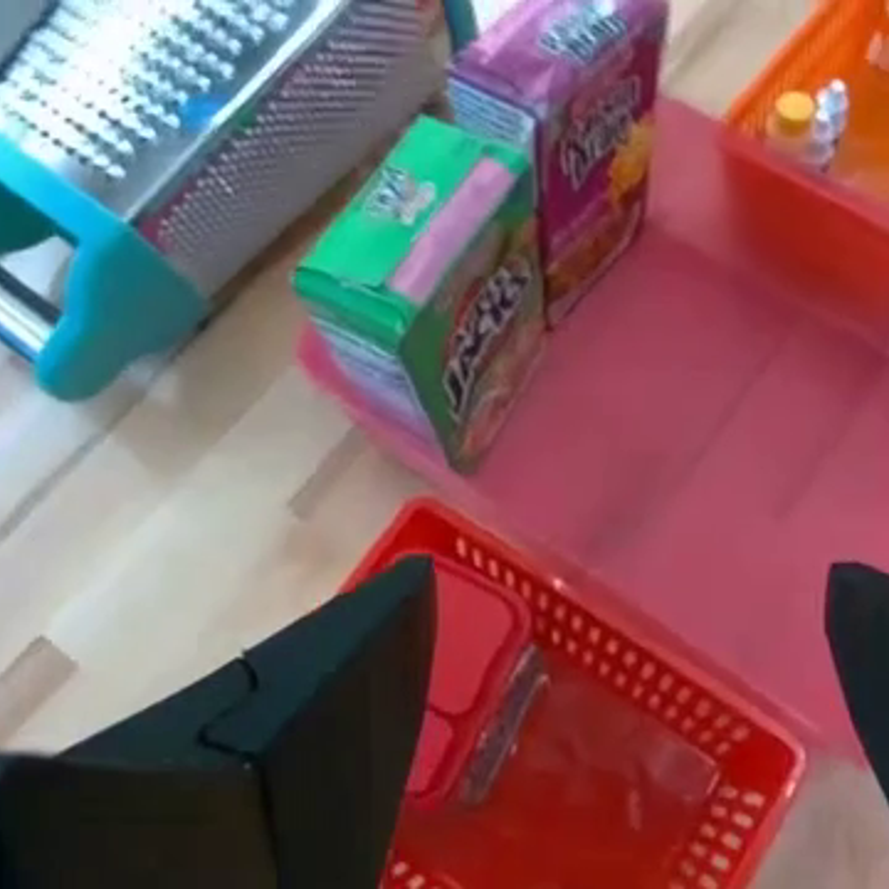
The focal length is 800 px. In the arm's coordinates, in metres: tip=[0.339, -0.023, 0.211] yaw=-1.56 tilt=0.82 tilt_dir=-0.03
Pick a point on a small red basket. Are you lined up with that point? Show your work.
Small red basket: pixel (579, 739)
Where the gripper would land if it went straight down: (562, 757)
Offset right in the picture ~ 0.006 m
Offset up in the picture ~ 0.007 m
Picture right, in the arm's axes = (cos(yaw), sin(yaw)) = (cos(-1.56), sin(-1.56)) = (0.011, -1.000)
Picture up, in the arm's axes = (-sin(yaw), cos(yaw)) = (1.000, 0.011)
Move = offset right * picture right + offset up * picture up = 0.006 * (0.011, -1.000) + 0.007 * (1.000, 0.011) = (0.007, -0.006) m
New position = tip + move = (0.339, -0.023) + (0.007, -0.006) = (0.346, -0.029) m
Distance to move = sqrt(0.007**2 + (-0.006)**2) = 0.009 m
Lined up (within 0.02 m)? 0.009 < 0.02, so yes
